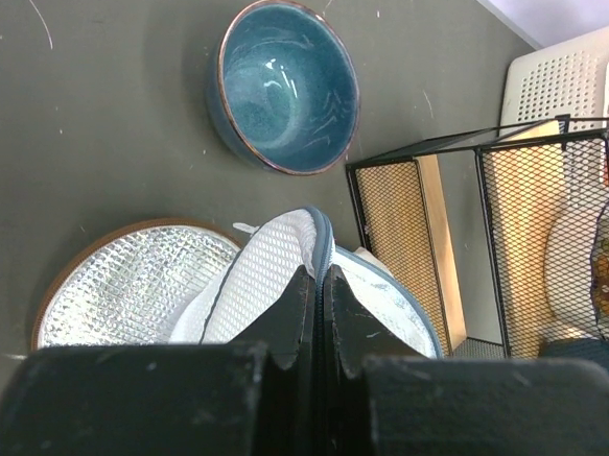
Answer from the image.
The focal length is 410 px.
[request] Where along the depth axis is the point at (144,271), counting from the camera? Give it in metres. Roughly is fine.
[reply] The camera is 0.30 m from the point at (144,271).
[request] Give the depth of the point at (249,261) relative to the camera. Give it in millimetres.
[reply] It's 194 mm away.
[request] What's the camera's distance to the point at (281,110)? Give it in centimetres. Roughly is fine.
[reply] Roughly 38 cm.
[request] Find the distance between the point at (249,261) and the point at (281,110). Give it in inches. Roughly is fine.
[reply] About 9 in apart.
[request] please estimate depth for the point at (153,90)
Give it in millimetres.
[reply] Approximately 320 mm.
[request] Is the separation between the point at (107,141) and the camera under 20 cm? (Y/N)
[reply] N
